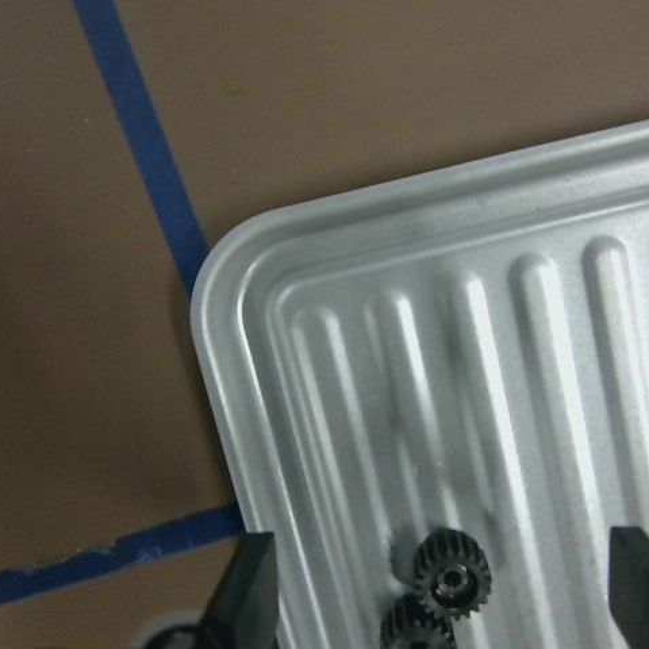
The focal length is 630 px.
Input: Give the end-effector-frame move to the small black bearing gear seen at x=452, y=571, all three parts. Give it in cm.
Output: right: 0.5, down: 1.3, forward: 1.4
